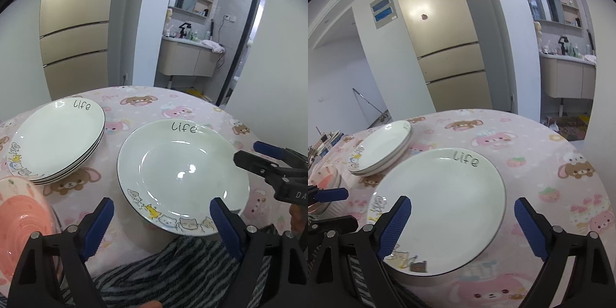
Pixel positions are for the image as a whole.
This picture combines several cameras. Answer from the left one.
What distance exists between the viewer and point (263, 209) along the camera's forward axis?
0.192 meters

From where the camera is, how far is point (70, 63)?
0.802 meters

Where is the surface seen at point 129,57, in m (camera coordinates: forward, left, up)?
(1.176, 0.250, 0.945)

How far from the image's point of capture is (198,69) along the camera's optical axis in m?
1.455

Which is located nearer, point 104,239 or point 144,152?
point 104,239

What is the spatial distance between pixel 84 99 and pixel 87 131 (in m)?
0.071

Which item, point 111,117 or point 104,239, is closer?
point 104,239

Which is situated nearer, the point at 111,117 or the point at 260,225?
the point at 260,225

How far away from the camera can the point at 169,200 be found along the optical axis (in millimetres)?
192

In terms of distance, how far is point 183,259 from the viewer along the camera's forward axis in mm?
104

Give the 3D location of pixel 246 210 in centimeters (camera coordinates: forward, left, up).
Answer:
(19.0, -15.1, -9.1)

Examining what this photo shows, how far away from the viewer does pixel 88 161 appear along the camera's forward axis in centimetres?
22.0

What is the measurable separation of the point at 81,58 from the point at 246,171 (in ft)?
3.929

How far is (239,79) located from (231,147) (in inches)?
13.07

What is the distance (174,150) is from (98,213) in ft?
0.620

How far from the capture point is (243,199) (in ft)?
0.560

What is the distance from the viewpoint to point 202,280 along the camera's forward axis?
0.310 feet

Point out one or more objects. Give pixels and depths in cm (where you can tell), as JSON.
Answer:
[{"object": "striped sleeve", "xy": [174, 272], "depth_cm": 9.3}, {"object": "pink cartoon tablecloth", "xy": [143, 104], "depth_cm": 34.6}, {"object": "pink carrot-pattern bowl", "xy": [13, 228]}]
